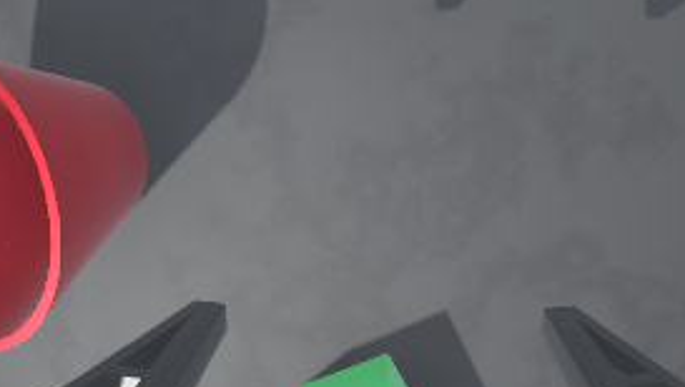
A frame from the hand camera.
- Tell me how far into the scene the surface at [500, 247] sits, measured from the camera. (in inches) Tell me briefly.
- About 8.6 inches.
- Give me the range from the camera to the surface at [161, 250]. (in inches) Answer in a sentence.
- The depth is 9.0 inches.
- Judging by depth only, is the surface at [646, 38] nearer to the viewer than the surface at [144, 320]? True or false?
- true
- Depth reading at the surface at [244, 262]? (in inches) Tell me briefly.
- Somewhere near 8.9 inches.
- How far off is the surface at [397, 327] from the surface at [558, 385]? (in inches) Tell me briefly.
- Straight line: 3.2 inches.
